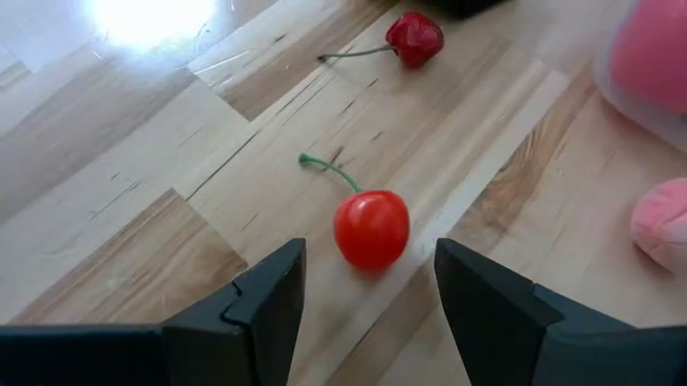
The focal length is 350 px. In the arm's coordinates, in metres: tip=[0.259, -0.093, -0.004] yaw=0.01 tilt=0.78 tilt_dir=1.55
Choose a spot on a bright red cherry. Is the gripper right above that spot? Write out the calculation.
Bright red cherry: pixel (369, 227)
Spot straight below the gripper: (377, 256)
Error right in the image: about -0.003 m
Error up in the image: about 0.006 m
Image right, in the arm's axes = (cos(yaw), sin(yaw)) = (cos(0.01), sin(0.01)) = (1.000, 0.010)
Image up, in the arm's axes = (-sin(yaw), cos(yaw)) = (-0.010, 1.000)
Move = error right * image right + error up * image up = -0.003 * (1.000, 0.010) + 0.006 * (-0.010, 1.000) = (-0.003, 0.006) m
Goal = tip + move = (0.259, -0.093) + (-0.003, 0.006) = (0.256, -0.087) m
Distance to move = sqrt((-0.003)^2 + 0.006^2) = 0.007 m
Lined up (within 0.02 m)? 0.007 < 0.02, so yes
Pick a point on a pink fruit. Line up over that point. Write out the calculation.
Pink fruit: pixel (660, 223)
Spot straight below the gripper: (377, 256)
Error right in the image: about 0.089 m
Error up in the image: about 0.009 m
Image right, in the arm's axes = (cos(yaw), sin(yaw)) = (cos(0.01), sin(0.01)) = (1.000, 0.010)
Image up, in the arm's axes = (-sin(yaw), cos(yaw)) = (-0.010, 1.000)
Move = error right * image right + error up * image up = 0.089 * (1.000, 0.010) + 0.009 * (-0.010, 1.000) = (0.089, 0.010) m
Goal = tip + move = (0.259, -0.093) + (0.089, 0.010) = (0.348, -0.083) m
Distance to move = sqrt(0.089^2 + 0.010^2) = 0.090 m
Lined up to begin with (within 0.02 m)? 0.090 >= 0.02, so no
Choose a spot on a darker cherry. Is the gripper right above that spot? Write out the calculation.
Darker cherry: pixel (414, 36)
Spot straight below the gripper: (377, 256)
Error right in the image: about 0.018 m
Error up in the image: about 0.088 m
Image right, in the arm's axes = (cos(yaw), sin(yaw)) = (cos(0.01), sin(0.01)) = (1.000, 0.010)
Image up, in the arm's axes = (-sin(yaw), cos(yaw)) = (-0.010, 1.000)
Move = error right * image right + error up * image up = 0.018 * (1.000, 0.010) + 0.088 * (-0.010, 1.000) = (0.017, 0.088) m
Goal = tip + move = (0.259, -0.093) + (0.017, 0.088) = (0.276, -0.005) m
Distance to move = sqrt(0.017^2 + 0.088^2) = 0.090 m
Lined up (within 0.02 m)? 0.090 >= 0.02, so no
